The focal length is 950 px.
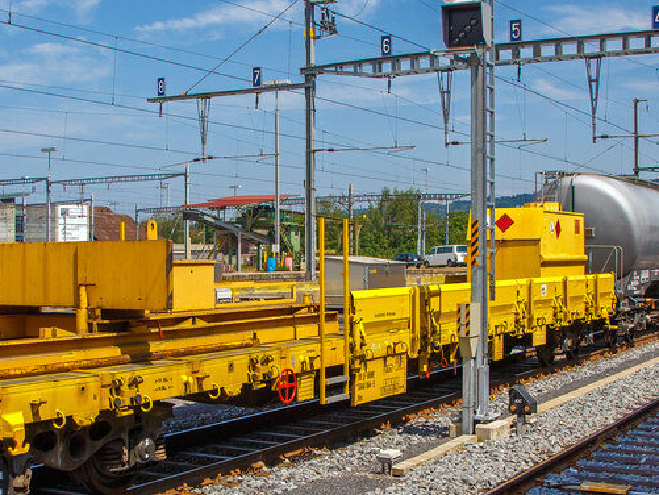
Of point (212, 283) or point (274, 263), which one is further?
point (274, 263)

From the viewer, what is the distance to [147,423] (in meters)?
7.63

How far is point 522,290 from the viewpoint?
14.0 meters

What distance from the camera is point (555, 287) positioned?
1530 cm

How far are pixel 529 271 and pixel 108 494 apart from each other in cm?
971

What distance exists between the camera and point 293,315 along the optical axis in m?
10.3

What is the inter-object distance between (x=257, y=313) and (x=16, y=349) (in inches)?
130

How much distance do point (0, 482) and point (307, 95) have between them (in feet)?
51.5

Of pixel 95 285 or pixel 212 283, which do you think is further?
pixel 212 283

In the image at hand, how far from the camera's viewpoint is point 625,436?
10495 millimetres

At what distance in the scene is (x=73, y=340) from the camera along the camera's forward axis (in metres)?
7.35

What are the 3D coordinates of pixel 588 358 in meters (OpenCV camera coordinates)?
(4.85, 2.12, 18.16)

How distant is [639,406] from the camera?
40.6 feet

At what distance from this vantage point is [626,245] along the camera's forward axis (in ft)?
66.5

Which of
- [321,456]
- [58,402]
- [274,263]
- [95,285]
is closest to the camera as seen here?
[58,402]

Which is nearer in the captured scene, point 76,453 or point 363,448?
point 76,453

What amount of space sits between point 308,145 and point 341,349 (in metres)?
12.2

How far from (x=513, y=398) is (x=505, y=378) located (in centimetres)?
412

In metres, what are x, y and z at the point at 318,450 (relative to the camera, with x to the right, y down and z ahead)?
(-0.11, 2.08, 9.63)

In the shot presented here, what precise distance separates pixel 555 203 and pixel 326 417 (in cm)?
953

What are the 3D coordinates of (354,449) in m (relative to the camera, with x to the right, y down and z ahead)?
(0.25, 2.09, 9.71)

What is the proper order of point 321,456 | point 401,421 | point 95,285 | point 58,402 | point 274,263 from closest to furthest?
point 58,402
point 95,285
point 321,456
point 401,421
point 274,263

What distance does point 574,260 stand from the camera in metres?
17.3
